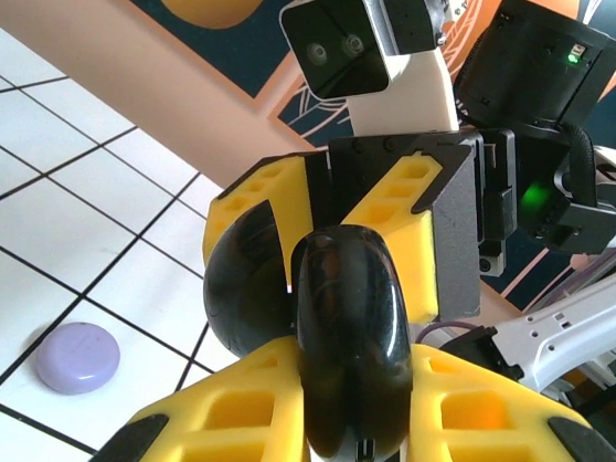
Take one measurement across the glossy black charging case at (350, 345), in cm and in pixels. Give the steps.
Physical size ≈ 1.8 cm
Edge pixels: (300, 349), (410, 342)
Size in the image = √((410 − 300)² + (349 − 342)²) = 110 px
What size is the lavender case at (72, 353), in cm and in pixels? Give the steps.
Physical size ≈ 4.8 cm
Edge pixels: (51, 332), (103, 385)
Size in the image = √((103 − 51)² + (385 − 332)²) = 74 px
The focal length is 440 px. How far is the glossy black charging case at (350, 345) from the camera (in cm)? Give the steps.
Distance from the camera = focal length × physical size / size in the image = 440 × 1.8 / 110 = 7.2 cm
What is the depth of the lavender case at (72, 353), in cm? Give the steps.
Distance from the camera = focal length × physical size / size in the image = 440 × 4.8 / 74 = 28.5 cm
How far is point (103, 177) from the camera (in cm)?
46.0
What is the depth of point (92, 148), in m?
0.483
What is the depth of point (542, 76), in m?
0.209
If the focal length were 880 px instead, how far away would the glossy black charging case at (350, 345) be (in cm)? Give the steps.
Distance from the camera = focal length × physical size / size in the image = 880 × 1.8 / 110 = 14.4 cm
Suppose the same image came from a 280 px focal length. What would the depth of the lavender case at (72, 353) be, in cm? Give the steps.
Distance from the camera = focal length × physical size / size in the image = 280 × 4.8 / 74 = 18.2 cm
